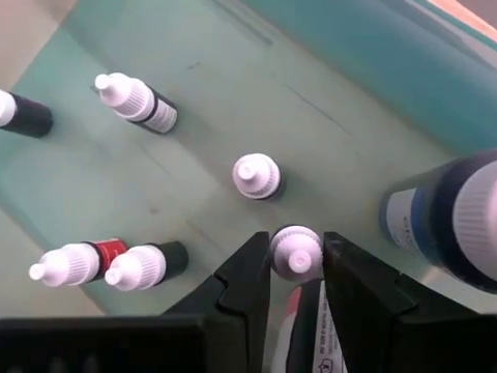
Input: Before the grasp: does the white cap seen at (x=136, y=273) fit within a 4 centimetres grip aperture?
Output: yes
Input: Roughly how long would you say the white cap seen at (x=136, y=273) is?
Output: 2.5 centimetres
Input: Check which of the white cap seen at (x=136, y=273) and the bottle seen at (x=3, y=110) is farther from the camera.
Output: the bottle
